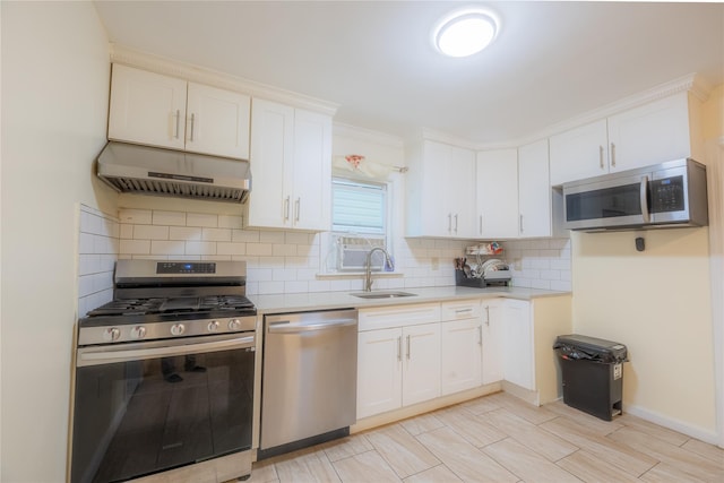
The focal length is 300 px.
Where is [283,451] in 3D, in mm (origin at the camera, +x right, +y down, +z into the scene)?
(-485, 1298, 1854)

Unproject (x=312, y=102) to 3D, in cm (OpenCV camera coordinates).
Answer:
(-37, -105, 226)

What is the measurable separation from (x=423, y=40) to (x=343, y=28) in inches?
17.1

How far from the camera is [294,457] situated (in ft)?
6.00

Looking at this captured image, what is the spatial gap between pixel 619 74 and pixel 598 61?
26 cm

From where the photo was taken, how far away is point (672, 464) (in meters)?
1.77

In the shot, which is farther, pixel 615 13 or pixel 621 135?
pixel 621 135

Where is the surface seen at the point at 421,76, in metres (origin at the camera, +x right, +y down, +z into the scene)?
(0.39, -1.08, 1.96)

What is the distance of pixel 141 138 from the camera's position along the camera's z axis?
5.80 feet

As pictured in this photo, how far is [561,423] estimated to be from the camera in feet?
7.27

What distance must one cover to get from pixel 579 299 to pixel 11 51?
3672 millimetres

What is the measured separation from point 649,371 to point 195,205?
3585 millimetres

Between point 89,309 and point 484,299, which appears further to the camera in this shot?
point 484,299

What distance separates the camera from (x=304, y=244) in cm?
253

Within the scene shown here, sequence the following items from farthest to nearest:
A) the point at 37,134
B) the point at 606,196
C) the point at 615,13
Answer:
the point at 606,196 → the point at 615,13 → the point at 37,134

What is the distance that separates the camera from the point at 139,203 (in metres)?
1.97

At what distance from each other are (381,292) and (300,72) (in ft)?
6.04

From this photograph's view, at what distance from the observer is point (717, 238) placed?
1977mm

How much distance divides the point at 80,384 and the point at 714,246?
3.67 meters

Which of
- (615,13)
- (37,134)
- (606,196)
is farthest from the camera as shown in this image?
(606,196)

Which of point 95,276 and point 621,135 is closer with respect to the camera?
point 95,276

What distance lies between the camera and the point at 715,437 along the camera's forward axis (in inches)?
76.7

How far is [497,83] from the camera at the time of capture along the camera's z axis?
79.5 inches
